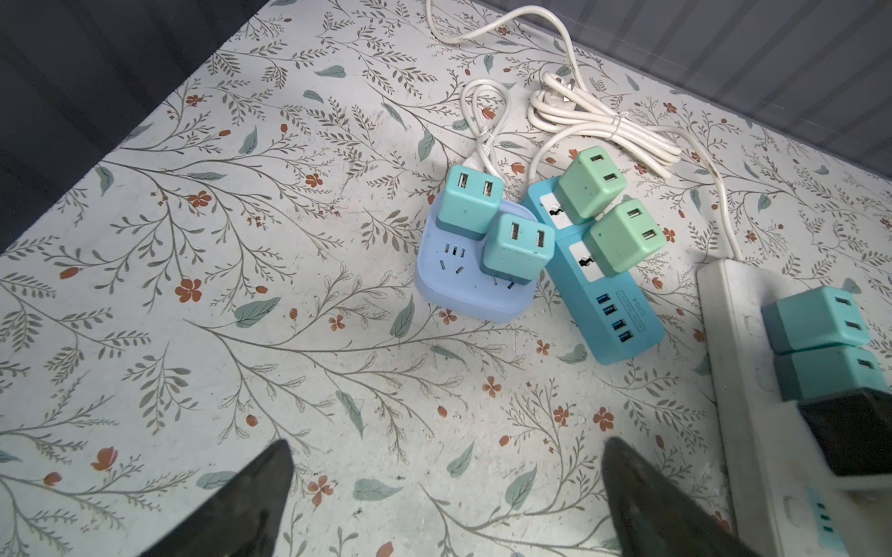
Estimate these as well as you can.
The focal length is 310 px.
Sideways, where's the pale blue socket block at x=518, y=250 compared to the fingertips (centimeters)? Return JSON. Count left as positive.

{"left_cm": -5.0}

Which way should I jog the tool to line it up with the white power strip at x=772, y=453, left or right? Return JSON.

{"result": "right"}

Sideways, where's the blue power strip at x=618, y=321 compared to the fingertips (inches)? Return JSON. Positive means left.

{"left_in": -5.5}

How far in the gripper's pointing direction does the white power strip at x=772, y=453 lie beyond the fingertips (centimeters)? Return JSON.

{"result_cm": 8.6}

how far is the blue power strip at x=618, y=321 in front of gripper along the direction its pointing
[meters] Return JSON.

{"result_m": 0.146}

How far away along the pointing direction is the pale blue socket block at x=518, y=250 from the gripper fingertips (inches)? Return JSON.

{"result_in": 5.1}

